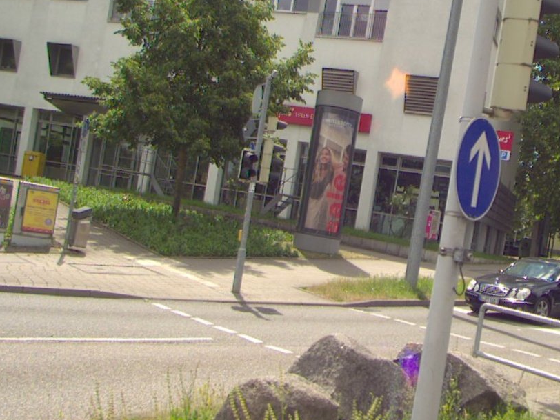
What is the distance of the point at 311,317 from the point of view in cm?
1165

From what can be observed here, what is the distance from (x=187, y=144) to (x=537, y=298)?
1070 centimetres

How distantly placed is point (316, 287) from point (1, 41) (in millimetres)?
29518

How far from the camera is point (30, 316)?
29.9 feet

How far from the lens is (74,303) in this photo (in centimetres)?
1071

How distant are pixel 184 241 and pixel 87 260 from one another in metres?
3.59

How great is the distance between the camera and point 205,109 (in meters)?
20.8

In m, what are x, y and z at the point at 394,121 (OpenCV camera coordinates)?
(4.84, -3.56, 28.24)

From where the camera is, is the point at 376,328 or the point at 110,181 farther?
the point at 110,181

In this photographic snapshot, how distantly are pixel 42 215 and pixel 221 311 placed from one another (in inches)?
239

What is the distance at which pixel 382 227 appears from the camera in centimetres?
3091

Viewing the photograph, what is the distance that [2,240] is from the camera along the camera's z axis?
50.4 feet

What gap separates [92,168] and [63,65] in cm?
650

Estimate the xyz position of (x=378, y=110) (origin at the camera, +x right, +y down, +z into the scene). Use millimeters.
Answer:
(4233, -4030, 28585)

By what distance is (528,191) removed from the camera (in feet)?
143

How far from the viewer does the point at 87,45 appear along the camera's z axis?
35741 mm

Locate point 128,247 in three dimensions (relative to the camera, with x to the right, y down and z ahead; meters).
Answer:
(-3.61, 0.90, 17.23)

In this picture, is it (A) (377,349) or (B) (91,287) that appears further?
(B) (91,287)

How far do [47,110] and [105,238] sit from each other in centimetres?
2113

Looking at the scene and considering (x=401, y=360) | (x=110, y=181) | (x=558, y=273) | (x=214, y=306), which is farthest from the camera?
(x=110, y=181)

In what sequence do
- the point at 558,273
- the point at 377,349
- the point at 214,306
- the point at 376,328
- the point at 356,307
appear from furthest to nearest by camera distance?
1. the point at 558,273
2. the point at 356,307
3. the point at 214,306
4. the point at 376,328
5. the point at 377,349

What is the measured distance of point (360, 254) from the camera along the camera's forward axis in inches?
853

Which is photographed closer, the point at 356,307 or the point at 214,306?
the point at 214,306
